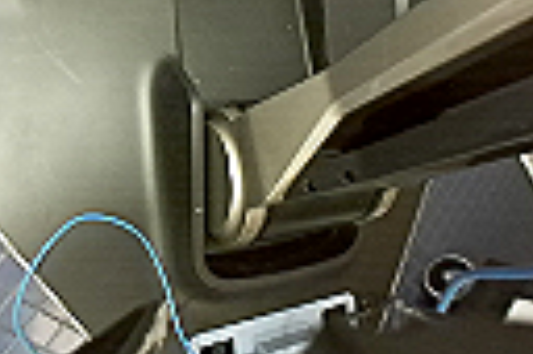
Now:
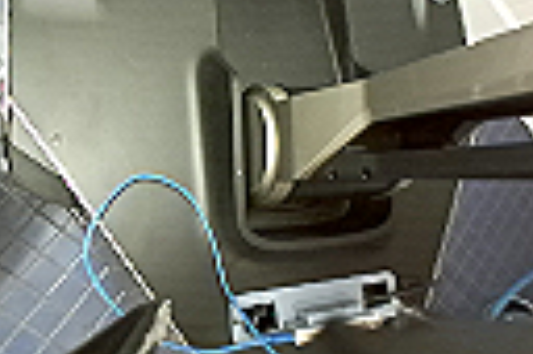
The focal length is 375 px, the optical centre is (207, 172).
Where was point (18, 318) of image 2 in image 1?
out of view
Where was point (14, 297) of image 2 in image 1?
out of view
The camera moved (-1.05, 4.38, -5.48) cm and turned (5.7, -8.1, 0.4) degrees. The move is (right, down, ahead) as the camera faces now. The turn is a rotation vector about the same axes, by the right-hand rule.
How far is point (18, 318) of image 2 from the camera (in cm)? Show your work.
Same point in image 1: out of view, so can't triangulate
Depth by eye ≈ 61.9 cm
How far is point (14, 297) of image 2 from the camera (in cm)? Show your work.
Same point in image 1: out of view, so can't triangulate
Depth by eye ≈ 61.7 cm
